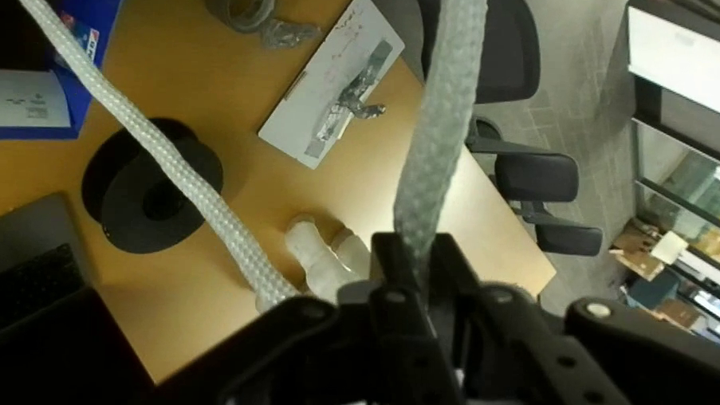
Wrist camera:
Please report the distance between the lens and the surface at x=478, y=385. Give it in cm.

The depth is 13.2 cm.

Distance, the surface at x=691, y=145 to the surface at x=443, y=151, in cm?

Roughly 582.0 cm in a straight line.

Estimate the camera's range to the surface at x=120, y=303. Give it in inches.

Around 40.4 in.

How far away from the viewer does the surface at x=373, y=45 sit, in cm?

Approximately 107.4 cm.

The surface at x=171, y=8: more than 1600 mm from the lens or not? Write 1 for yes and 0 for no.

0

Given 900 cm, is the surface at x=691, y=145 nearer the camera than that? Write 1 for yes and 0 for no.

1

